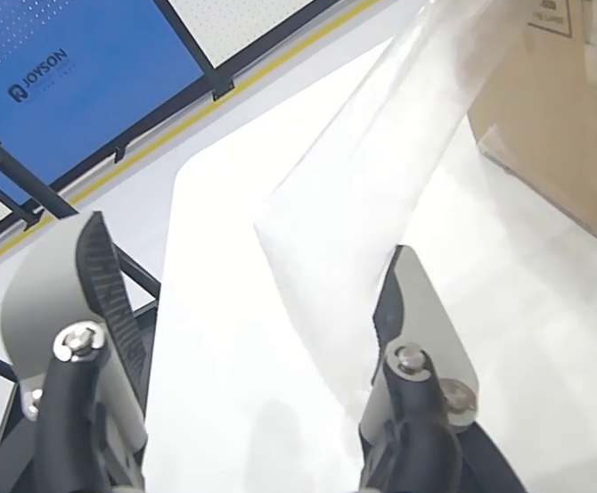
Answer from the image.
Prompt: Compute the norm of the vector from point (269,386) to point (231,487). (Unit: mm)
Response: ~56 mm

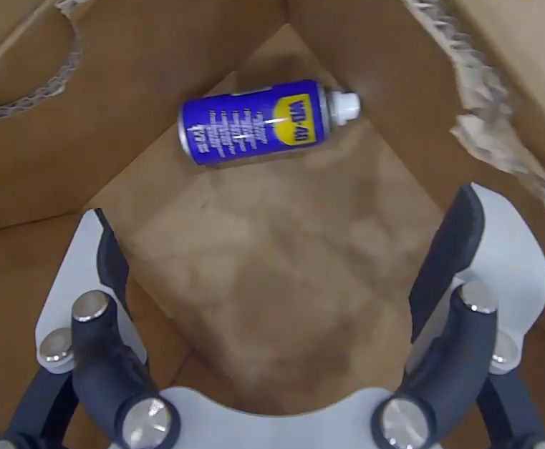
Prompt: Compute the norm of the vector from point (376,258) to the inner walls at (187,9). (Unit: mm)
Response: ~206 mm

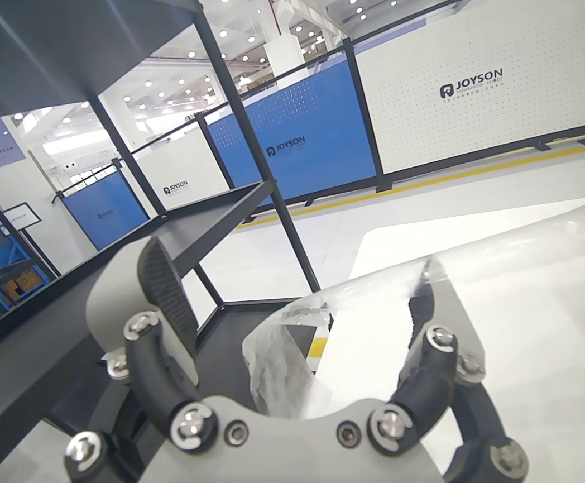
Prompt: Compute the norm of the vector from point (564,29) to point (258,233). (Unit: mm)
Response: ~2594 mm

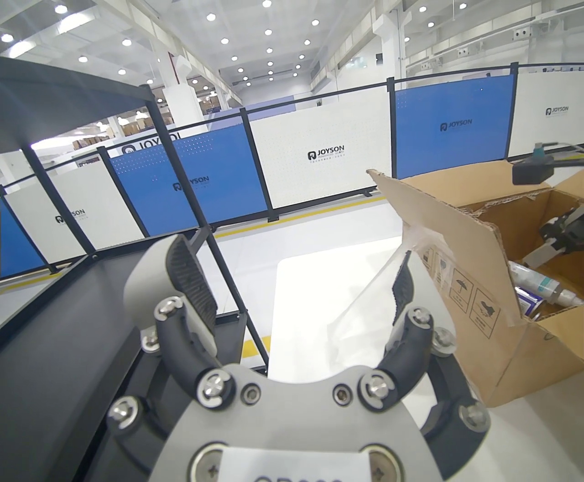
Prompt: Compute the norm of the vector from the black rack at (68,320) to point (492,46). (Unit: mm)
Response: ~6734 mm

